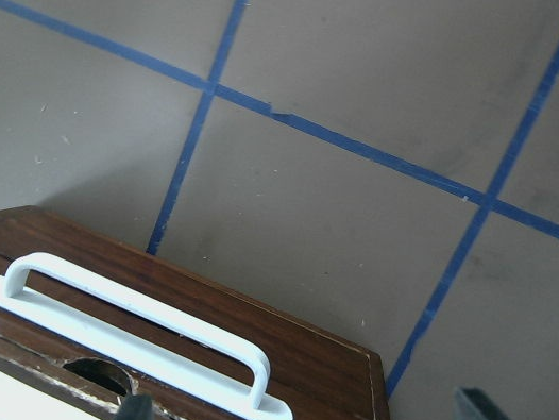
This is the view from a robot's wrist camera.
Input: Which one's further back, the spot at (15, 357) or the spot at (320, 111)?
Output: spot at (320, 111)
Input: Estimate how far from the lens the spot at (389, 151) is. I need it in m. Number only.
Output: 0.40
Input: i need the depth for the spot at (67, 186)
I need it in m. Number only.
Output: 0.45
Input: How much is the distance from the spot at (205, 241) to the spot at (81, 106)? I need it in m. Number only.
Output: 0.16
